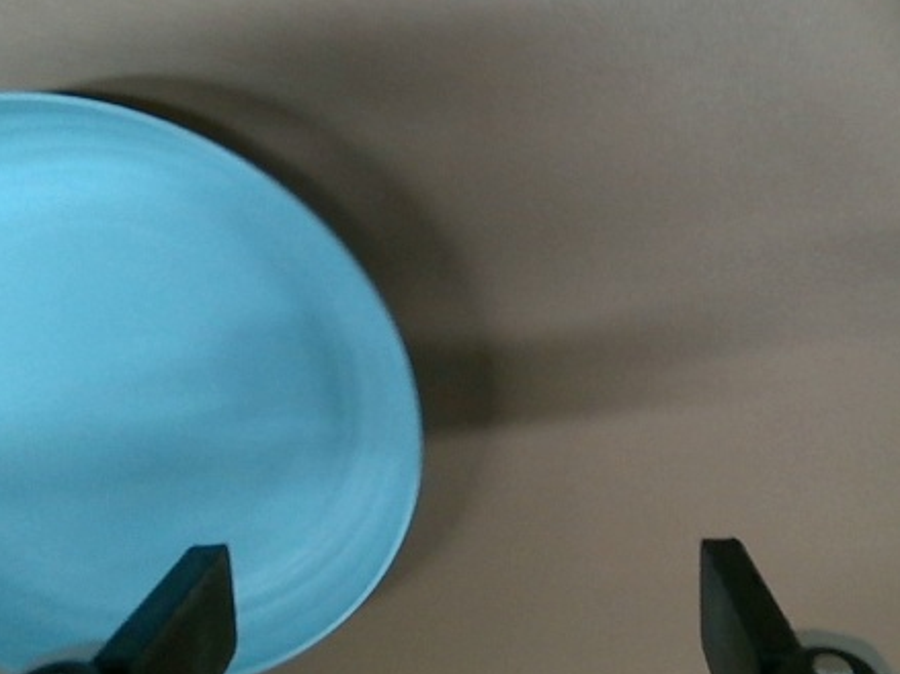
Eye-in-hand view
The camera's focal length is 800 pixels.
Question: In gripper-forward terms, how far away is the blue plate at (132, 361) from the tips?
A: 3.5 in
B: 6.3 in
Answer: A: 3.5 in

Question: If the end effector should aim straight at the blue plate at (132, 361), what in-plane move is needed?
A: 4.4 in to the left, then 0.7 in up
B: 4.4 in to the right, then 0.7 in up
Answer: A: 4.4 in to the left, then 0.7 in up

